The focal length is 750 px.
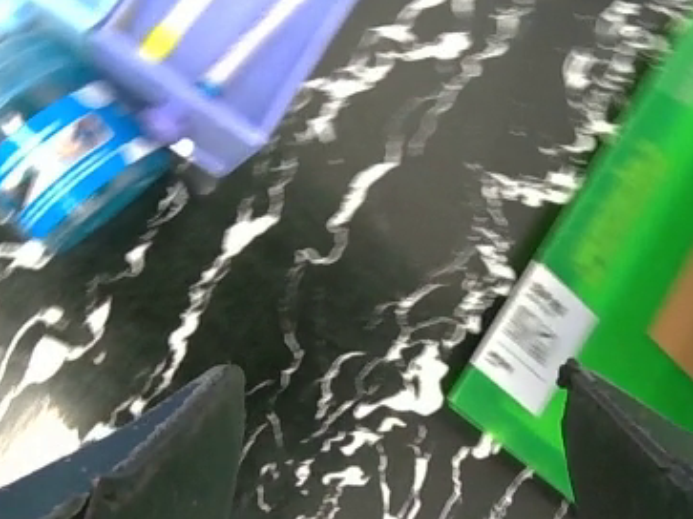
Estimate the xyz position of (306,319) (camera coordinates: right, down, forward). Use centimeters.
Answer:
(-2.0, 3.1, 38.9)

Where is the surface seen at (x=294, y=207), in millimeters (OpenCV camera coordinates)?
(-26, -27, 393)

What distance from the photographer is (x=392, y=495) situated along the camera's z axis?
1.294ft

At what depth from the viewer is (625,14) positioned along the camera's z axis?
0.47m

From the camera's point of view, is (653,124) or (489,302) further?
(653,124)

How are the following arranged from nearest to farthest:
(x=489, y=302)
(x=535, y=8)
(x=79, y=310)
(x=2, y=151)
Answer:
1. (x=2, y=151)
2. (x=79, y=310)
3. (x=489, y=302)
4. (x=535, y=8)

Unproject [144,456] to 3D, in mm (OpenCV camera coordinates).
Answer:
(-26, 26, 99)

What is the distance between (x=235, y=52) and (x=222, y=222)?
0.280 ft

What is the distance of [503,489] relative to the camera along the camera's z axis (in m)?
0.42

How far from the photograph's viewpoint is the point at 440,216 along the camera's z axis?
41.9 centimetres

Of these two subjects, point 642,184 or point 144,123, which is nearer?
point 144,123

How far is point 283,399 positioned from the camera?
0.38m

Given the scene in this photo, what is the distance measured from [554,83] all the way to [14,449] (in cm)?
35.4

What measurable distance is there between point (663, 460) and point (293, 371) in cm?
30.3

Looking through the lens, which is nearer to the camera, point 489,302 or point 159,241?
point 159,241

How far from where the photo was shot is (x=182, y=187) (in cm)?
37.5

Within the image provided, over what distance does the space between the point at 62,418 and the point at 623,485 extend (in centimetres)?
30.0

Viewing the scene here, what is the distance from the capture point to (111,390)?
35.6 cm

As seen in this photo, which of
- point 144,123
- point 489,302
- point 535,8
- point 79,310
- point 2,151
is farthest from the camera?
point 535,8

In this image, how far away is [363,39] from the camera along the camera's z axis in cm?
41.4

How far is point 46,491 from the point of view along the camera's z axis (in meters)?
0.09

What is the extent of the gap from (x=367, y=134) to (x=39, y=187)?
175 millimetres

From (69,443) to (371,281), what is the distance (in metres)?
0.17
